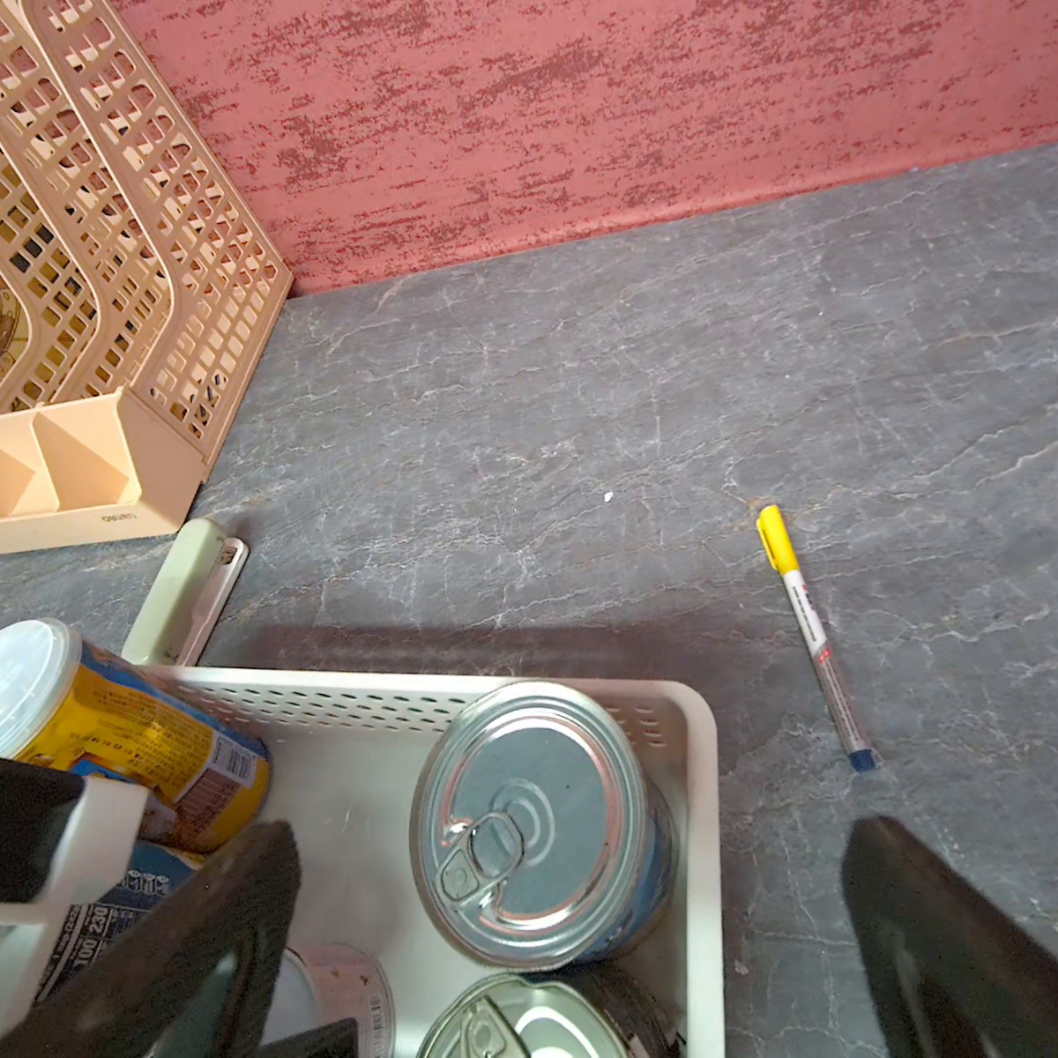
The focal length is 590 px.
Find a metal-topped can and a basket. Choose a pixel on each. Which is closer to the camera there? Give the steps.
Metal-topped can: at (545, 850), depth ≈ 20.1 cm
Basket: at (368, 758), depth ≈ 34.7 cm
Comparison: 20.1 < 34.7
Answer: metal-topped can
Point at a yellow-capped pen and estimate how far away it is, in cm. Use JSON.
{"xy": [774, 534], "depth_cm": 34.7}
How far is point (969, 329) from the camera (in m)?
0.399
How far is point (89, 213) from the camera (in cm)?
52.3
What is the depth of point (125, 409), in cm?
44.9
